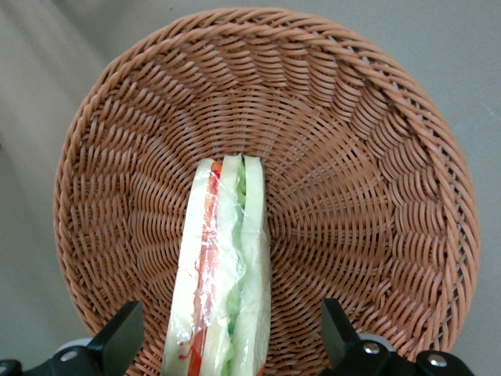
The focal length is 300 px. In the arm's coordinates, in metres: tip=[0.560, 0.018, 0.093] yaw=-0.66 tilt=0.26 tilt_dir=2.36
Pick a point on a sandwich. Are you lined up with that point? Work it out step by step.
Sandwich: pixel (218, 329)
Where the gripper would land: (230, 289)
Offset right in the image ≈ -0.002 m
Offset up in the image ≈ -0.014 m
Image right, in the arm's axes = (cos(yaw), sin(yaw)) = (cos(-0.66), sin(-0.66)) = (0.790, -0.613)
Image up, in the arm's axes = (-sin(yaw), cos(yaw)) = (0.613, 0.790)
Move = offset right × image right + offset up × image up = -0.002 × (0.790, -0.613) + (-0.014) × (0.613, 0.790) = (-0.010, -0.010) m
New position = tip + move = (0.560, 0.018) + (-0.010, -0.010) = (0.550, 0.008) m
Length of the move = √((-0.010)² + (-0.010)²) = 0.014 m
Lined up (within 0.02 m)? 0.014 < 0.02, so yes
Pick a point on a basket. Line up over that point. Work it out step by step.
Basket: pixel (373, 217)
Where the gripper would land: (230, 289)
Offset right in the image ≈ 0.081 m
Offset up in the image ≈ 0.026 m
Image right, in the arm's axes = (cos(yaw), sin(yaw)) = (cos(-0.66), sin(-0.66)) = (0.790, -0.613)
Image up, in the arm's axes = (-sin(yaw), cos(yaw)) = (0.613, 0.790)
Move = offset right × image right + offset up × image up = 0.081 × (0.790, -0.613) + 0.026 × (0.613, 0.790) = (0.080, -0.029) m
New position = tip + move = (0.560, 0.018) + (0.080, -0.029) = (0.640, -0.011) m
Length of the move = √(0.080² + (-0.029)²) = 0.085 m
Lined up to begin with (within 0.02 m)? 0.085 ≥ 0.02, so no
